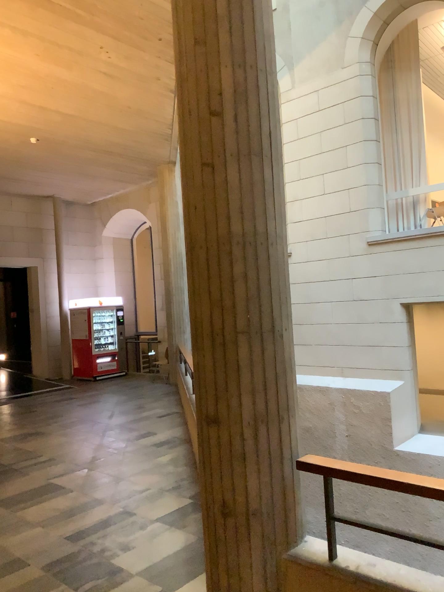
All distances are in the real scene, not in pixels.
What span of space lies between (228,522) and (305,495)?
1.41 feet

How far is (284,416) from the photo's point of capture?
2418mm

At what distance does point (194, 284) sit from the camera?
8.03 ft

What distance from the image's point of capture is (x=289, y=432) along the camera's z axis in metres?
2.48

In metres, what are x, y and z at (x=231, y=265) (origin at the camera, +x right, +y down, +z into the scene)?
(0.05, -0.11, 2.37)

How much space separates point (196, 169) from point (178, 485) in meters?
3.20

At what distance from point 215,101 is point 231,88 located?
10 centimetres

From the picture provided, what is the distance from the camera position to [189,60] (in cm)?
244

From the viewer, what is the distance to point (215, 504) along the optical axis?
2.40 m

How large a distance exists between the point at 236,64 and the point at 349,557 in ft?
7.79

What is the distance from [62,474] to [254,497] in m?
3.30

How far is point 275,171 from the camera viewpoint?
2459mm

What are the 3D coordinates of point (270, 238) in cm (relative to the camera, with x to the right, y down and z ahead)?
(24, -25, 241)

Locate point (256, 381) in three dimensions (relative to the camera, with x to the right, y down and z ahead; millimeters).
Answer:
(171, 440, 2355)

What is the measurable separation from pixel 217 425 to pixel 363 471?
0.70m

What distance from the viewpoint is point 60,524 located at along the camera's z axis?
3852mm

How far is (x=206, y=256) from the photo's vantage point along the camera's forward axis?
2424 mm

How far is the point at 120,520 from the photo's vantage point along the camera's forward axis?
387 centimetres
